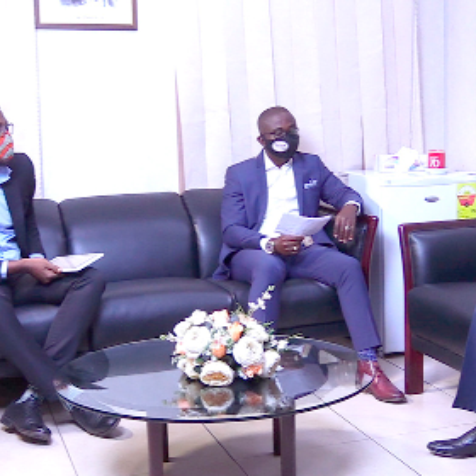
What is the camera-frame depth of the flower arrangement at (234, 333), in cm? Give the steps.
Opposite edges: (172, 362), (273, 330)
Real size across the view ≈ 31.4 cm
Size in pixels = √((273 − 172)² + (362 − 330)²) = 106 px
Focal length ≈ 890 px
Depth = focal length × real size ÷ size in pixels = 890 × 31.4 ÷ 106 = 263.6 cm
